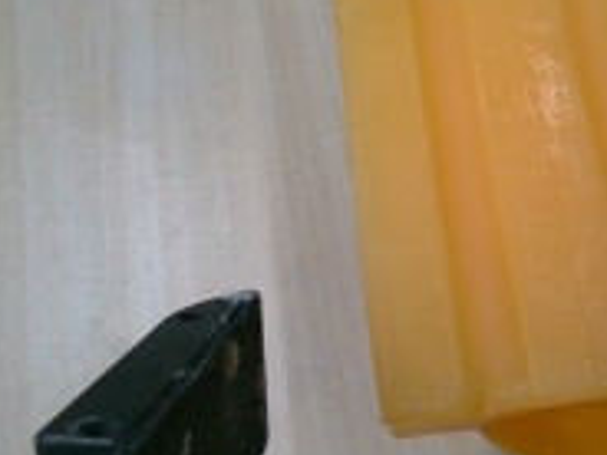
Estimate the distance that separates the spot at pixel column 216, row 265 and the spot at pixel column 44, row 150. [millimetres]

71 mm

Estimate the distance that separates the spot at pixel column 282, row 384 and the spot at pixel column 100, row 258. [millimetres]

70 mm

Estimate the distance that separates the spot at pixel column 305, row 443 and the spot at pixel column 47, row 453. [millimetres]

143 mm

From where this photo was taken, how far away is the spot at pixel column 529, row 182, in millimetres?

127 mm

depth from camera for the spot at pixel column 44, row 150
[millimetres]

256 mm

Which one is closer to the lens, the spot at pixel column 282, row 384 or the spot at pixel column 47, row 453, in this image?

the spot at pixel column 47, row 453

